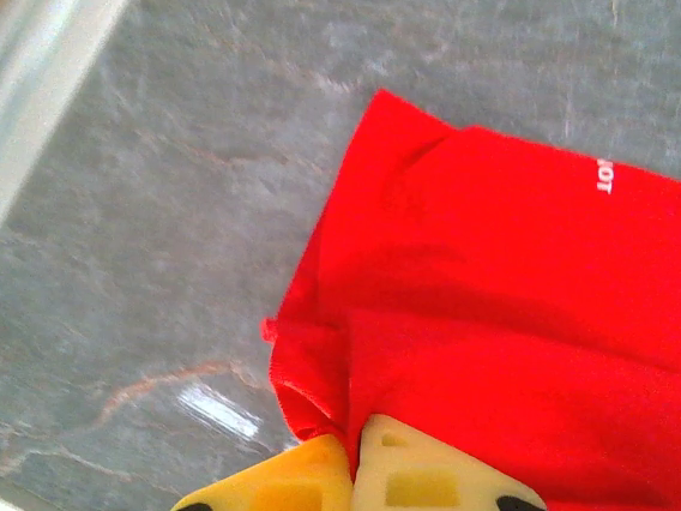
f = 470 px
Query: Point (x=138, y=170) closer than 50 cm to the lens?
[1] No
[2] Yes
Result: [2]
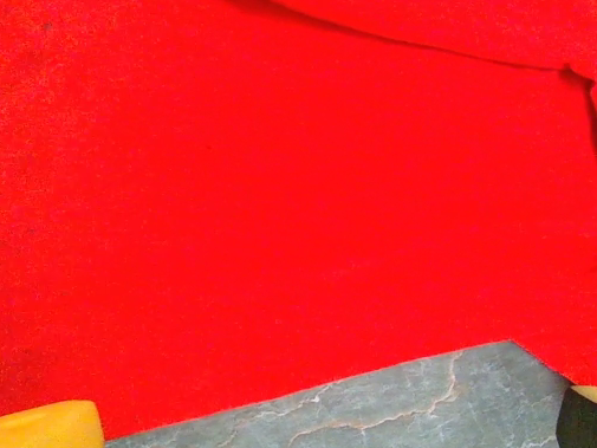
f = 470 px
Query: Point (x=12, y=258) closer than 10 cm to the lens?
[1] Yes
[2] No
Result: [2]
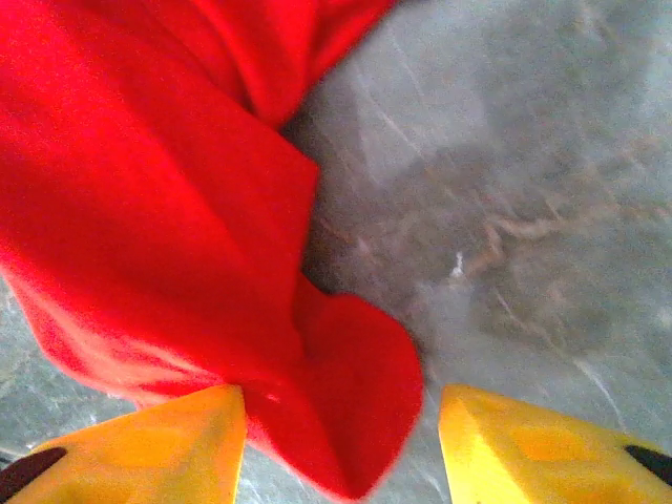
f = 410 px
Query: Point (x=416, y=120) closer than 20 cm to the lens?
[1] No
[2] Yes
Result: [2]
